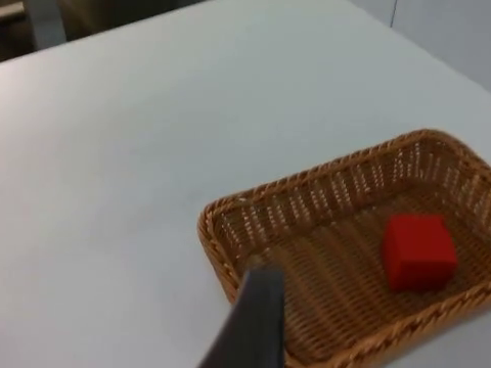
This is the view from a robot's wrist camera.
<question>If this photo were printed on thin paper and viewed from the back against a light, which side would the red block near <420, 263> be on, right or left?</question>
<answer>left</answer>
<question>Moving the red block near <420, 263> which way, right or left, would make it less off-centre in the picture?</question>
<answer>left</answer>
